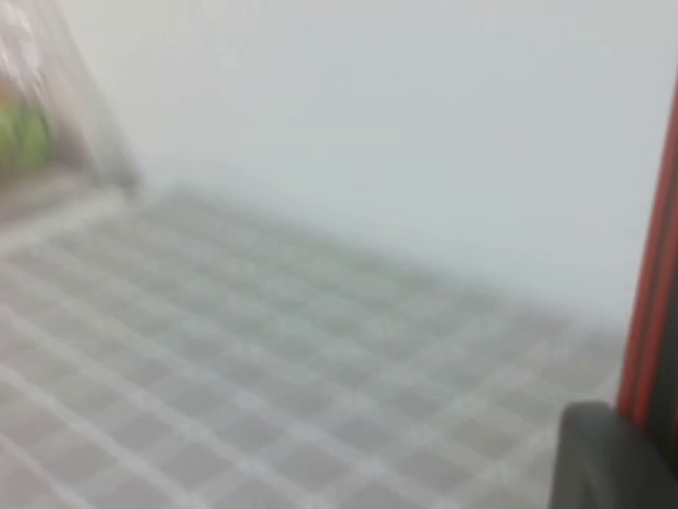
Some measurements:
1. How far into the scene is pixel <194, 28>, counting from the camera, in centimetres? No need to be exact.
68
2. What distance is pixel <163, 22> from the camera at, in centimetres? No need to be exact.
70
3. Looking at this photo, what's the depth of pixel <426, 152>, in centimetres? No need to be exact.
57
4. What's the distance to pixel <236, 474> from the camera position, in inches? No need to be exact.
17
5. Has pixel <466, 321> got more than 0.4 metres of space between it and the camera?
yes
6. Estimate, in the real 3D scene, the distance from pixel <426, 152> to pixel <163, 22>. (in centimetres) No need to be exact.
25
